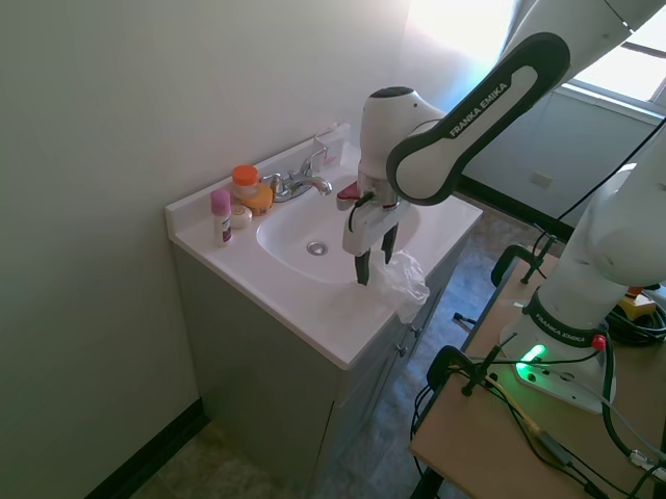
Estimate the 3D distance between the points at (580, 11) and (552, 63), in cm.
6.0
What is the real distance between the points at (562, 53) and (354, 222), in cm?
35.4
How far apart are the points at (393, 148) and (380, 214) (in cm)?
12.7
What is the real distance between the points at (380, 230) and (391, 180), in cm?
16.2
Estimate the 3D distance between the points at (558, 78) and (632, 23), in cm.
9.2
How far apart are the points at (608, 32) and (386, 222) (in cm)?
40.8
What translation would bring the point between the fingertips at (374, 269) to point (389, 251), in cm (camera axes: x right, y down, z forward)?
3.3, -3.8, 0.7
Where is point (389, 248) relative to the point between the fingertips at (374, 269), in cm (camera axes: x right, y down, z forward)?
3.2, -4.2, 0.5
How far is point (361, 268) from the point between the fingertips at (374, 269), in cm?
6.3
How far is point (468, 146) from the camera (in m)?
0.52
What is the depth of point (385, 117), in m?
0.62
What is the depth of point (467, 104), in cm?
50.0
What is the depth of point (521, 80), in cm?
47.1
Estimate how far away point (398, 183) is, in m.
0.57
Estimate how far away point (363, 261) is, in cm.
75.4
